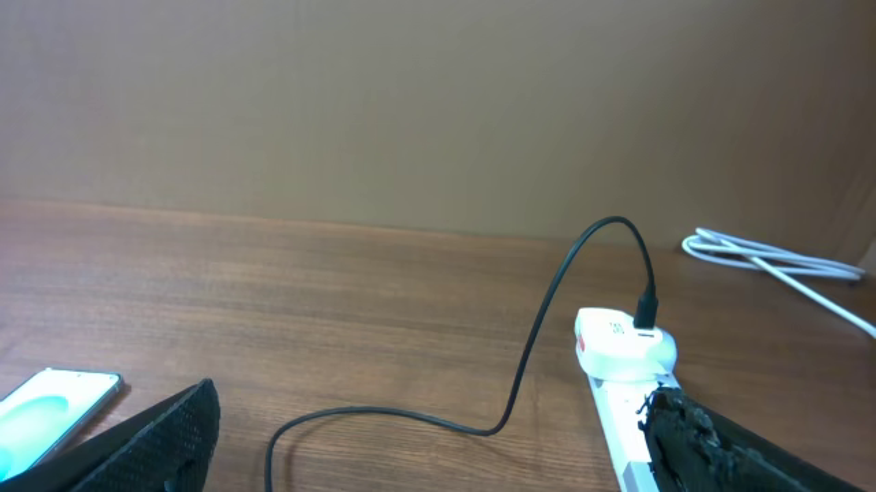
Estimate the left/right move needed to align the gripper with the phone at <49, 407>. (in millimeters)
270 millimeters left
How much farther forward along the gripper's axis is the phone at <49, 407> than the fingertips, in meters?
approx. 0.160 meters
